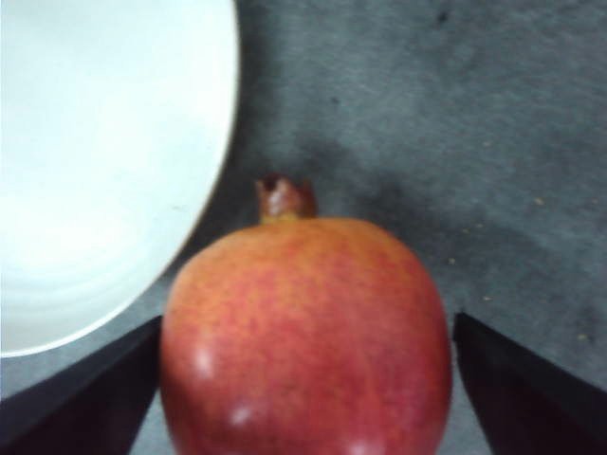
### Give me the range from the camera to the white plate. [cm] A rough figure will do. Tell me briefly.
The range from the camera to the white plate is 16 centimeters.

